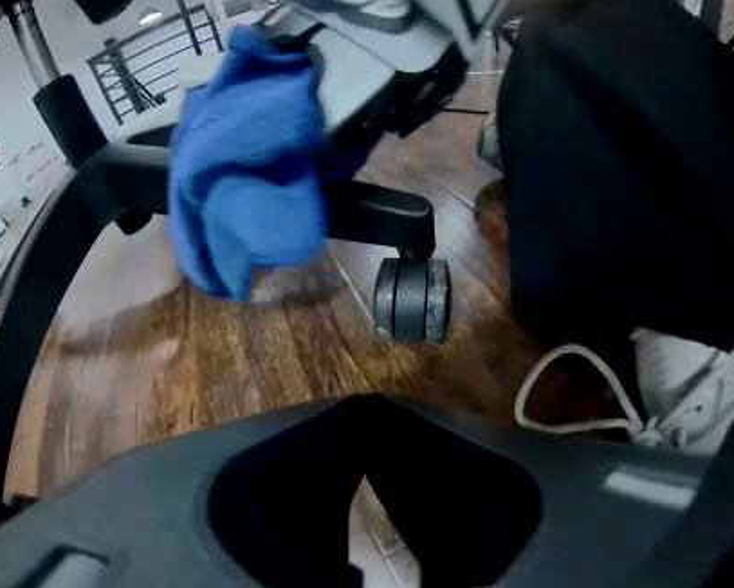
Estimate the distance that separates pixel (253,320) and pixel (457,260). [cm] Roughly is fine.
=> 20
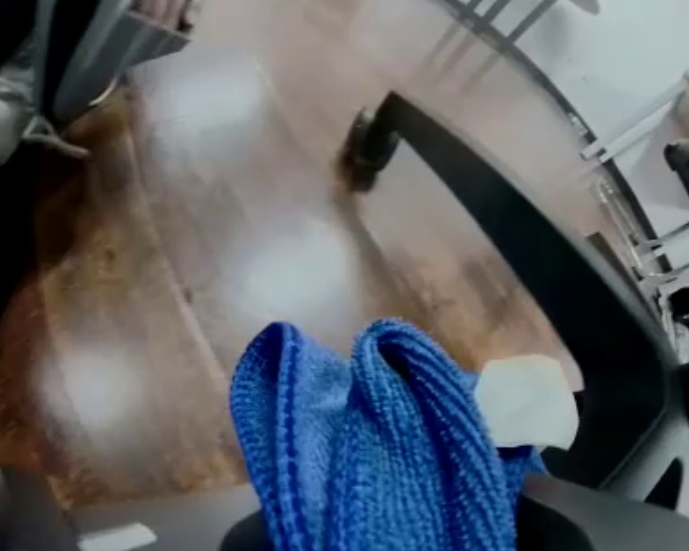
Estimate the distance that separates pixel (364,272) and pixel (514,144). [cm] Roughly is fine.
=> 67
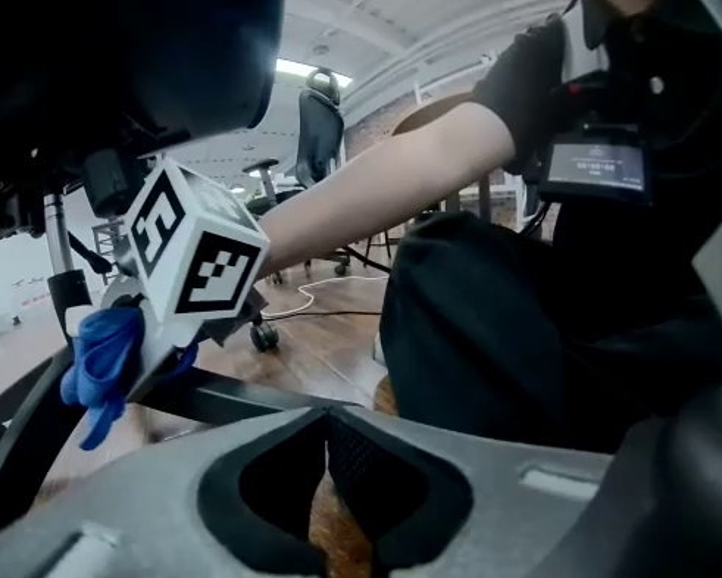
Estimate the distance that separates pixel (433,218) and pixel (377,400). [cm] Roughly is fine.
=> 28
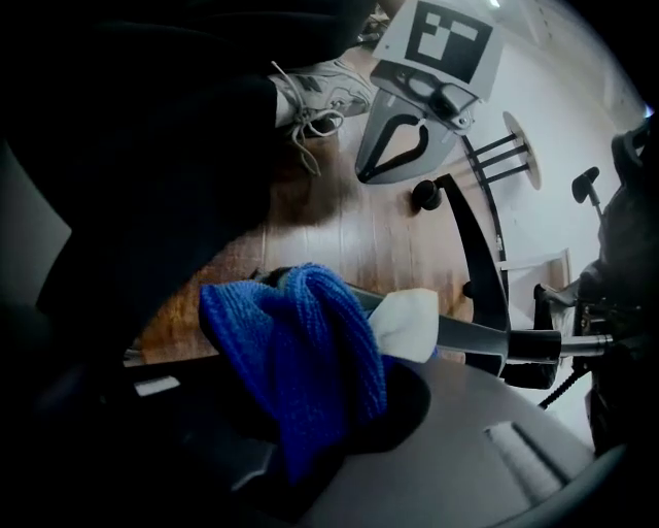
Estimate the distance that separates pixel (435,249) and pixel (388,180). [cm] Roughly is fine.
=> 29
